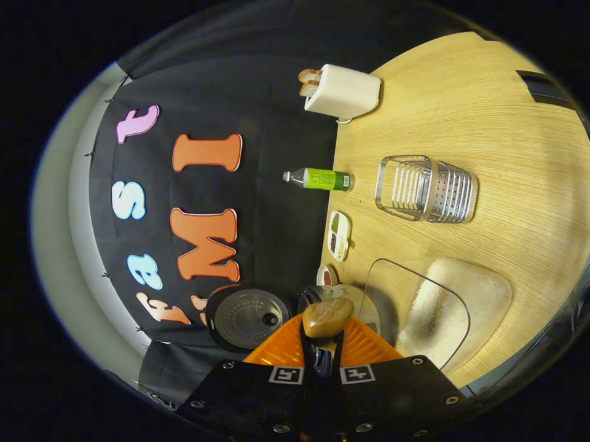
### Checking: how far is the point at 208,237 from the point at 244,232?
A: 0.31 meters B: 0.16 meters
B

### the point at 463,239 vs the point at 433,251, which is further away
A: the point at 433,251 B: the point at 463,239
A

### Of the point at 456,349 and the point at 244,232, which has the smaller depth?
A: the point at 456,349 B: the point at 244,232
A

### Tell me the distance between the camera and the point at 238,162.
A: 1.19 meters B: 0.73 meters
B

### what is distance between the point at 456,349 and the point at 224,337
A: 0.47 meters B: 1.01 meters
A

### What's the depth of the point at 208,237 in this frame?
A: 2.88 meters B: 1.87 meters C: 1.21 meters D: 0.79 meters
D

